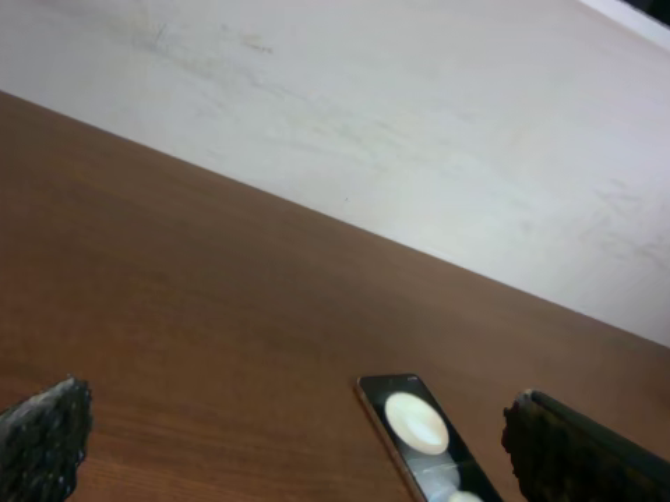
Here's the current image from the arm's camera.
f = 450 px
Operator: how far away is point (423, 345) from the camera in this shot
Robot: Around 47.6 centimetres
Operator: Estimate the distance between the camera and point (36, 179).
Robot: Around 41.4 centimetres
Operator: Which is the far one, point (440, 195) or point (383, 480)?
Robot: Point (440, 195)
Operator: Which of point (184, 162) and point (271, 395) is at the greater distance from the camera?
Robot: Point (184, 162)
Operator: What is the true 3D distance from point (36, 179) to point (383, 480)?
Robot: Around 40.3 centimetres
Operator: How far is point (168, 463) to point (440, 195)?
Robot: Around 50.3 centimetres
